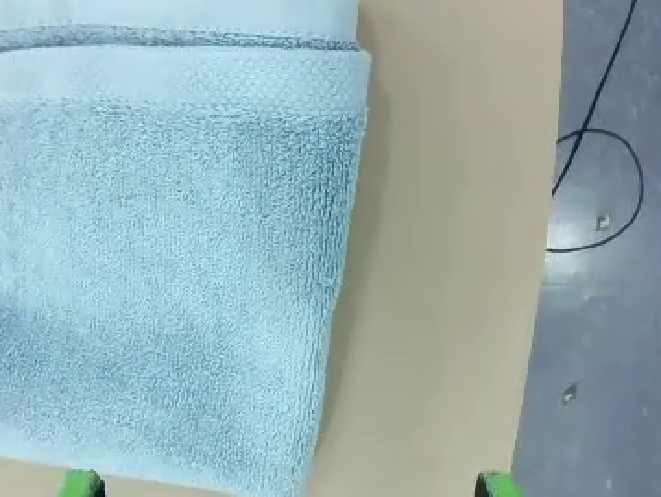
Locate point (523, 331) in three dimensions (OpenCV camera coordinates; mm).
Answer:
(74, 31, 249)

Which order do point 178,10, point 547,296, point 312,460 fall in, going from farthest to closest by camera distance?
point 547,296 → point 312,460 → point 178,10

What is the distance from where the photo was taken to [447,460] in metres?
0.266

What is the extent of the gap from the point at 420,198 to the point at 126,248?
104mm

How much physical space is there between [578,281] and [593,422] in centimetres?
31.1

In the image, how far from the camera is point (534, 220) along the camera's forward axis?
0.238 m

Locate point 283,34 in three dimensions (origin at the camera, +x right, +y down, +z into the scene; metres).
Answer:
(-0.014, -0.066, 0.198)

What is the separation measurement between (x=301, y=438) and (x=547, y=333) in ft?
3.506

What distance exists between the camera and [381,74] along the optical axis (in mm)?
226

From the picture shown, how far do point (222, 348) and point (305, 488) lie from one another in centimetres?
9.0

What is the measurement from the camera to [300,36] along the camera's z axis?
0.649 feet

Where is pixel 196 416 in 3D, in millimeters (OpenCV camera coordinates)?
(-46, 58, 223)

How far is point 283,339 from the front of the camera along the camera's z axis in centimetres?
21.6

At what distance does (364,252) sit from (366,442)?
80mm

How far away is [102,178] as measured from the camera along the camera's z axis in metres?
0.217

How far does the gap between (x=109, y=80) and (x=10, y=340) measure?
10.0 cm

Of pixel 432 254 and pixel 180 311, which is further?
pixel 432 254

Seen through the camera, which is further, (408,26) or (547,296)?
(547,296)

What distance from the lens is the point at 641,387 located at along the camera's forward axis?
123.3cm

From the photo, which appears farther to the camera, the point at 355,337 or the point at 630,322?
the point at 630,322

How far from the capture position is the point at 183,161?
213 mm

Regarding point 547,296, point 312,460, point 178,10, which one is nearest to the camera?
point 178,10

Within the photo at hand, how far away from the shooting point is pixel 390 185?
9.29 inches
